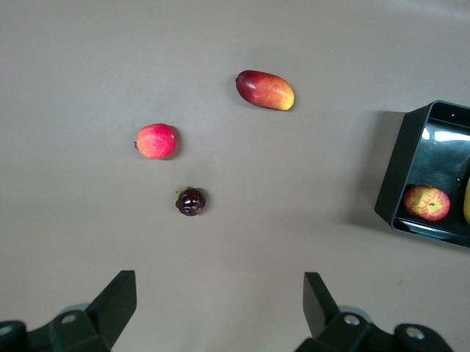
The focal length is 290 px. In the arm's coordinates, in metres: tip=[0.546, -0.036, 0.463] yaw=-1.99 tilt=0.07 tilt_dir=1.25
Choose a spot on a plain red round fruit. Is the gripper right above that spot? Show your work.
Plain red round fruit: pixel (156, 142)
Spot straight below the gripper: (247, 187)
Offset right in the image ~ -0.176 m
Offset up in the image ~ 0.099 m
Image right, in the arm's axes = (cos(yaw), sin(yaw)) = (cos(-1.99), sin(-1.99)) = (-0.407, -0.913)
Image up, in the arm's axes = (-sin(yaw), cos(yaw)) = (0.913, -0.407)
Move = offset right * image right + offset up * image up = -0.176 * (-0.407, -0.913) + 0.099 * (0.913, -0.407) = (0.162, 0.120) m
New position = tip + move = (0.546, -0.036) + (0.162, 0.120) = (0.708, 0.084) m
Distance to move = sqrt(0.162**2 + 0.120**2) = 0.202 m
Lined up (within 0.02 m)? 0.202 >= 0.02, so no
